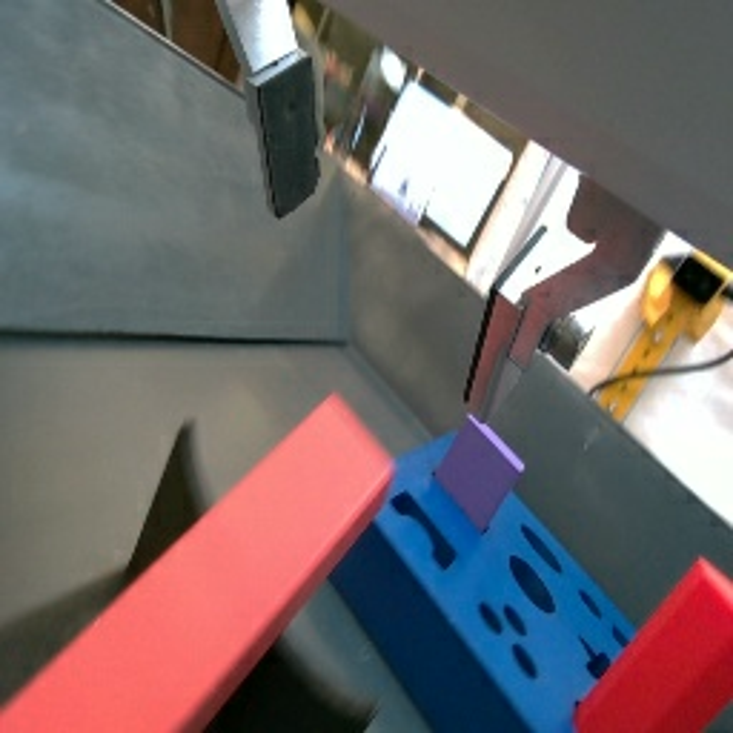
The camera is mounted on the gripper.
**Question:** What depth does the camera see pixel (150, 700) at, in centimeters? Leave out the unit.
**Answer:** 13.8

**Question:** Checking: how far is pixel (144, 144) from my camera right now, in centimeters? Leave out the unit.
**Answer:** 37.5

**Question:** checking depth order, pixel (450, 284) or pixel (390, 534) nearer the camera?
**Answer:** pixel (390, 534)

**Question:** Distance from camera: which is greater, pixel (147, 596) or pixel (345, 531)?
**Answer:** pixel (345, 531)

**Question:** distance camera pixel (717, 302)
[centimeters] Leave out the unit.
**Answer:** 50.0

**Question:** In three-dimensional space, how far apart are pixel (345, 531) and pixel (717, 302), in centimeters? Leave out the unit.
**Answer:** 53.4

